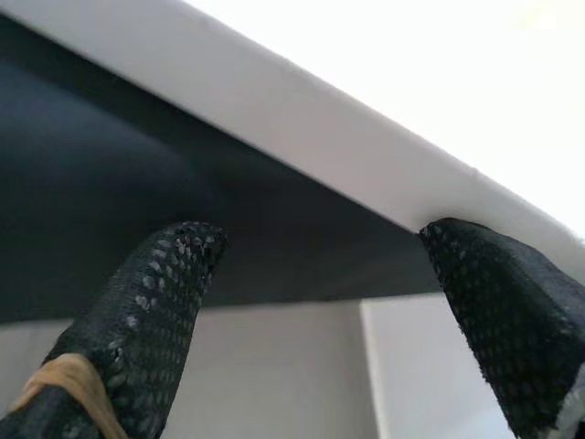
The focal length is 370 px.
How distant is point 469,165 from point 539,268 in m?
0.028

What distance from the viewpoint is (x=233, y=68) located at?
0.229 ft

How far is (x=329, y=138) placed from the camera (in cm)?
8.1

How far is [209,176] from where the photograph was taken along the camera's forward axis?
100 mm

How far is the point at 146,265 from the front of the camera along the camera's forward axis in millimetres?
69

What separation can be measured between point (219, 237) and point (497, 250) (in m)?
0.067

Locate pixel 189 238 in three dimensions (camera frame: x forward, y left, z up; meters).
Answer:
(0.091, 0.026, -0.006)

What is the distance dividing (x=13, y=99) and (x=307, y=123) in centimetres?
7.3

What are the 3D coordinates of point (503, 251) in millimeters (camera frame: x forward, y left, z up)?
(71, -41, -7)

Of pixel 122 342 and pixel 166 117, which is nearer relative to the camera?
pixel 122 342

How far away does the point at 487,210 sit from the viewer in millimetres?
84

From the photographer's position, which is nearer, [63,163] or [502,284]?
[502,284]

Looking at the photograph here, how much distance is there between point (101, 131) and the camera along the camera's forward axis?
0.094 metres

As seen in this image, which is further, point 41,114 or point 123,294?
point 41,114

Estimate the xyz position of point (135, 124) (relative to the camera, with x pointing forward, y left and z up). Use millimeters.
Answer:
(94, 40, 23)

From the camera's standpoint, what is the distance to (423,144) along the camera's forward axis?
0.264ft

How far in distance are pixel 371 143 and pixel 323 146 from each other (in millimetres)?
11

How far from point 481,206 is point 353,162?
0.102 feet

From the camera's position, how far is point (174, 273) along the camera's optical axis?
73 mm

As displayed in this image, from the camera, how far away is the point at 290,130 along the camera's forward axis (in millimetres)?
82
